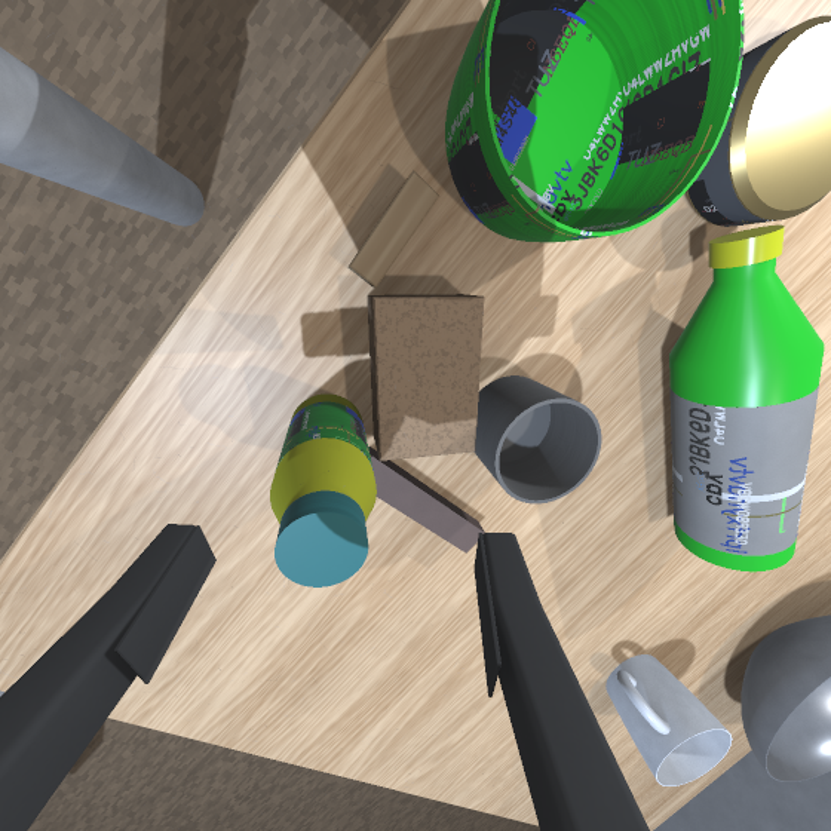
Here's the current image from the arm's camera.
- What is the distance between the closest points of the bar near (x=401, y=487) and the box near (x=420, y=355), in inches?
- 0.3 inches.
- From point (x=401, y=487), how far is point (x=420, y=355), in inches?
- 3.5 inches.
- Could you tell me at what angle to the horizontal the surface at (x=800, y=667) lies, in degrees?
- 69 deg.
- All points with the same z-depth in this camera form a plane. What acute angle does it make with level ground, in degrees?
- 23 deg.
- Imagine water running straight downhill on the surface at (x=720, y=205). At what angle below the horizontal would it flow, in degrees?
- 90 deg.
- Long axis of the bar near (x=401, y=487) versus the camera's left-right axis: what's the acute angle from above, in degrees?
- 42 deg.
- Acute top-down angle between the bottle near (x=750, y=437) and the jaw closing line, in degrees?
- 72 deg.
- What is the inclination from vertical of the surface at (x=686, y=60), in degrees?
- 2 deg.
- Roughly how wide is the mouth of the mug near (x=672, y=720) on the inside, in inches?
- 2.9 inches.
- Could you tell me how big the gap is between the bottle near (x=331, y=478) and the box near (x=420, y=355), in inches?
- 0.2 inches.
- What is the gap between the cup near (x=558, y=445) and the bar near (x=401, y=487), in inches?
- 1.5 inches.
